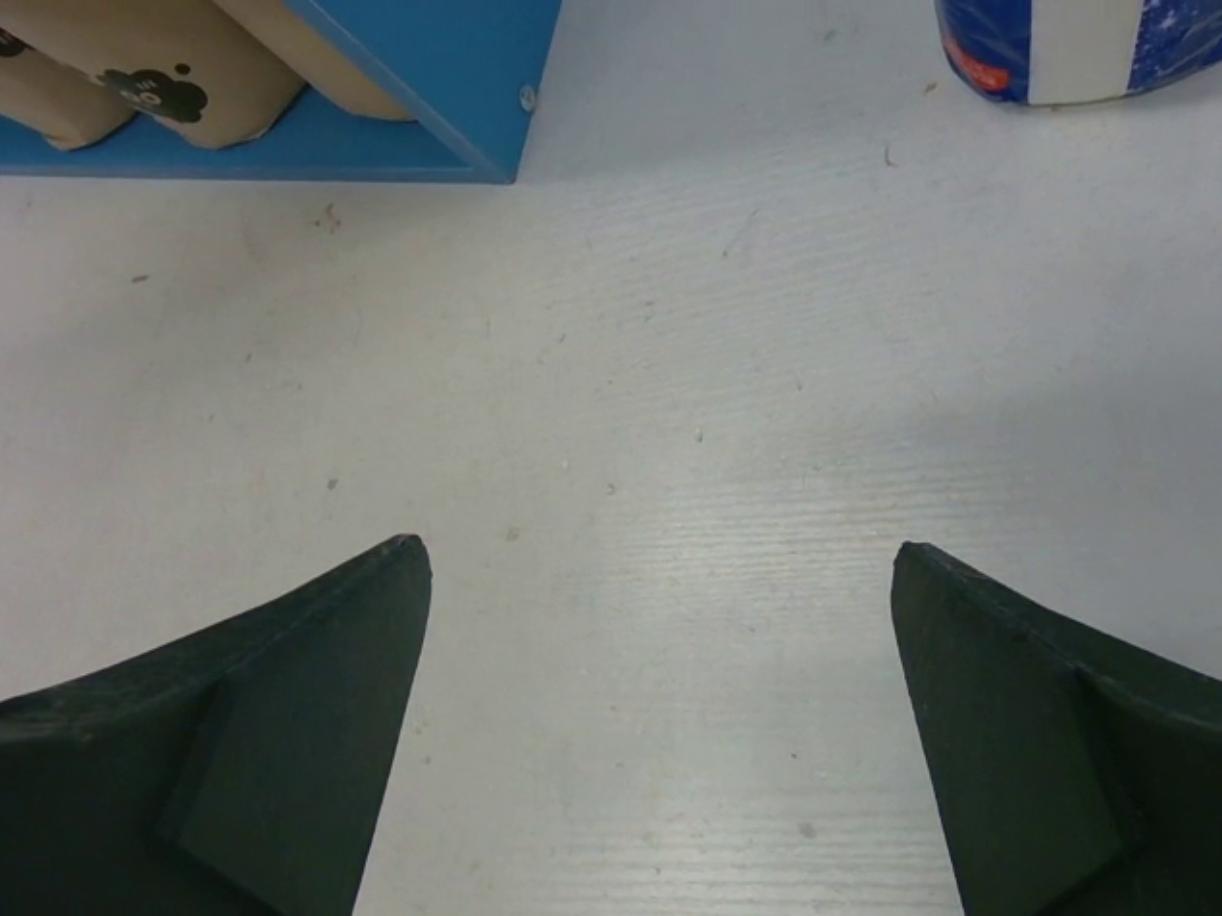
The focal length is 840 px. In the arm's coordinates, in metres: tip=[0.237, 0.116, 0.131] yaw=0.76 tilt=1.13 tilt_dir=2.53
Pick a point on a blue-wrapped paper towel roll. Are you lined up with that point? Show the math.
Blue-wrapped paper towel roll: pixel (1045, 49)
Going straight down, the gripper lands at: (820, 591)
Error right in the image ~ 0.080 m
Error up in the image ~ 0.155 m
Image right, in the arm's axes = (cos(yaw), sin(yaw)) = (cos(0.76), sin(0.76)) = (0.725, 0.689)
Image up, in the arm's axes = (-sin(yaw), cos(yaw)) = (-0.689, 0.725)
Move = error right * image right + error up * image up = 0.080 * (0.725, 0.689) + 0.155 * (-0.689, 0.725) = (-0.049, 0.167) m
New position = tip + move = (0.237, 0.116) + (-0.049, 0.167) = (0.188, 0.283) m
Distance to move = sqrt((-0.049)**2 + 0.167**2) = 0.174 m
Lined up (within 0.02 m)? 0.174 >= 0.02, so no
